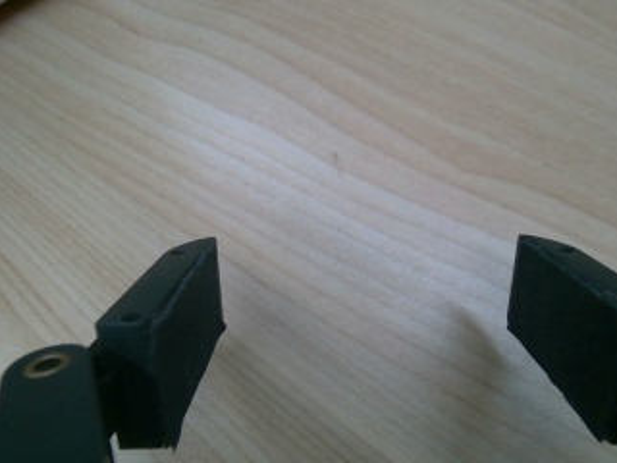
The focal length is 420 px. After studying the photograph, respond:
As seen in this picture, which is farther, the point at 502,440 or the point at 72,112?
the point at 72,112

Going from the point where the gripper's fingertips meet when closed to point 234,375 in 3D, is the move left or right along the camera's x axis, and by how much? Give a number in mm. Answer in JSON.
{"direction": "left", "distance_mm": 33}

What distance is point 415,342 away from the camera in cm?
10.8

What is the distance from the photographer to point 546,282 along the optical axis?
7.9 centimetres

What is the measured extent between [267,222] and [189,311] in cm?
5.2

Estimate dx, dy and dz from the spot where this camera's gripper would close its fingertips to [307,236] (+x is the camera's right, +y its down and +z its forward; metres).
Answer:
(-0.015, -0.005, 0.011)

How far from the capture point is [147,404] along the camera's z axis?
0.210ft

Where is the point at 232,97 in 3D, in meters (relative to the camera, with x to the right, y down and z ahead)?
(-0.026, -0.047, 0.148)

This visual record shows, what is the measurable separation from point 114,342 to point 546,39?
0.183 m

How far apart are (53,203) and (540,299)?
0.133 metres

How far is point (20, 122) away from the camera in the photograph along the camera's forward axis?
0.143 m

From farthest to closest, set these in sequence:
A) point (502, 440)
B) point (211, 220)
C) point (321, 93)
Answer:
1. point (321, 93)
2. point (211, 220)
3. point (502, 440)

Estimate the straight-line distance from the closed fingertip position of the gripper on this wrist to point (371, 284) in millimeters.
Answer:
9

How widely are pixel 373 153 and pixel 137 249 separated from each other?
0.253 ft

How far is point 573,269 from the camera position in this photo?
0.073 metres

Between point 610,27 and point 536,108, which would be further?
point 610,27

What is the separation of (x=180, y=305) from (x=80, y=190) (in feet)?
0.262

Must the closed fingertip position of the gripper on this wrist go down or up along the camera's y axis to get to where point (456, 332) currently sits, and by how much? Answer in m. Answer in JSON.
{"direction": "down", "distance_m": 0.020}

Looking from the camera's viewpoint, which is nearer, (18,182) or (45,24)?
(18,182)

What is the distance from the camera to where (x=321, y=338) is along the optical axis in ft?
0.357

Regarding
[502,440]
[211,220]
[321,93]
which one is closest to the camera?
[502,440]

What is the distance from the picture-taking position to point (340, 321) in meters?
0.111

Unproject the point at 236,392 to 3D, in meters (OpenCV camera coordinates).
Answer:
(-0.018, 0.039, 0.103)

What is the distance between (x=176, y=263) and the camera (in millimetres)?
82

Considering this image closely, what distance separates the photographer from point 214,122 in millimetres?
143

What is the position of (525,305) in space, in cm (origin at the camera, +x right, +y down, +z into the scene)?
(4.5, 1.6, 8.5)

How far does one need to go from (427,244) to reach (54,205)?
0.111 m
